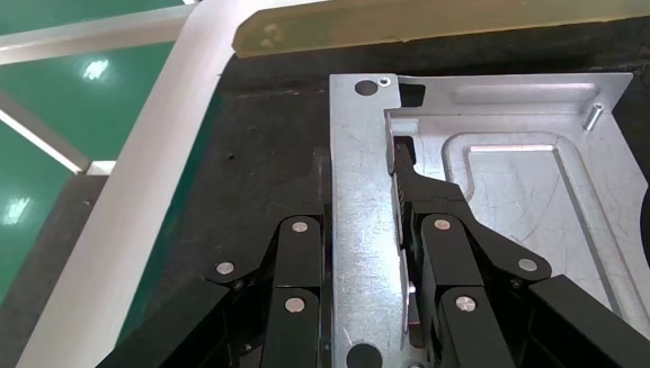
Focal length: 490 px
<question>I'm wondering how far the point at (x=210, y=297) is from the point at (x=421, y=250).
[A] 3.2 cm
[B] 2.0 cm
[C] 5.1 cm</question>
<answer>[C] 5.1 cm</answer>
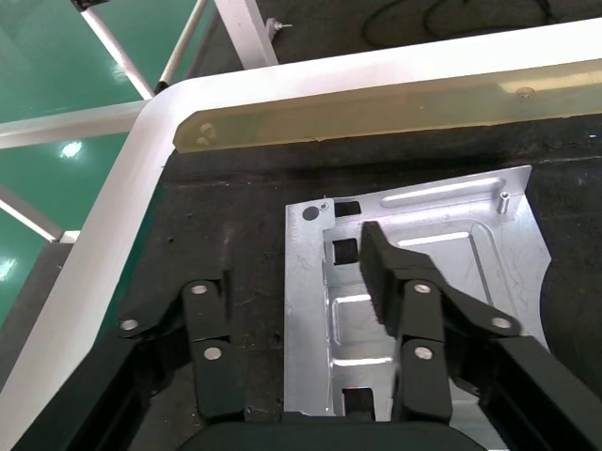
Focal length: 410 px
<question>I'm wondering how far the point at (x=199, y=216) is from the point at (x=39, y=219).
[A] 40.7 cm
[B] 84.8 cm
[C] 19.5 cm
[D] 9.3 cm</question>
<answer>[B] 84.8 cm</answer>
